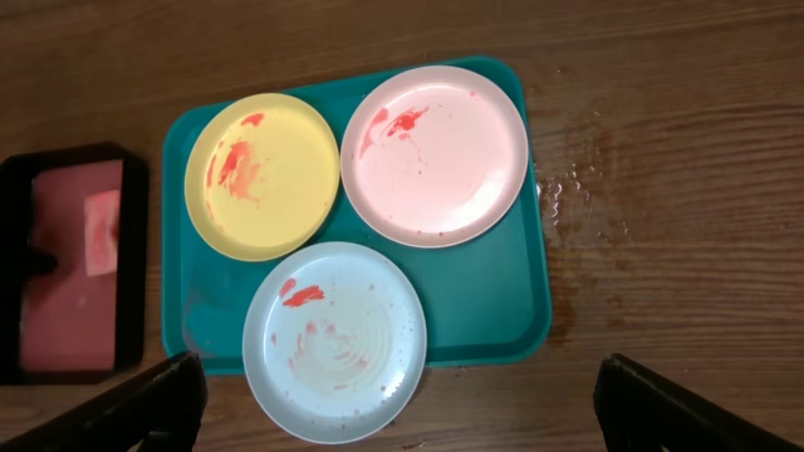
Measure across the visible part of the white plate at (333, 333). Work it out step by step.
Physical span ≈ 18.5 cm
Edge pixels: (243, 334), (425, 351)
Span in pixels = √((425 − 243)² + (351 − 334)²) = 183 px
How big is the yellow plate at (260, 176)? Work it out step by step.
Physical span ≈ 18.4 cm
Edge pixels: (261, 94), (261, 259)
Span in pixels = 259 − 94 = 165 px
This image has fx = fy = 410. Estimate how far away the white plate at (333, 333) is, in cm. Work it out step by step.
Depth = focal length × physical span ÷ span in pixels = 410 × 18.5 ÷ 183 = 41.4 cm
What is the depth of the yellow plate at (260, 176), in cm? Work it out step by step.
Depth = focal length × physical span ÷ span in pixels = 410 × 18.4 ÷ 165 = 45.7 cm
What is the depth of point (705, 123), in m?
0.372
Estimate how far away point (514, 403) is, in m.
0.376
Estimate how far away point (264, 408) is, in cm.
39.4
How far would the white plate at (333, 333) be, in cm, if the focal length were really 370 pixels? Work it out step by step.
Depth = focal length × physical span ÷ span in pixels = 370 × 18.5 ÷ 183 = 37.4 cm
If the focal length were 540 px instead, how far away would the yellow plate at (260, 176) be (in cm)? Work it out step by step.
Depth = focal length × physical span ÷ span in pixels = 540 × 18.4 ÷ 165 = 60.2 cm
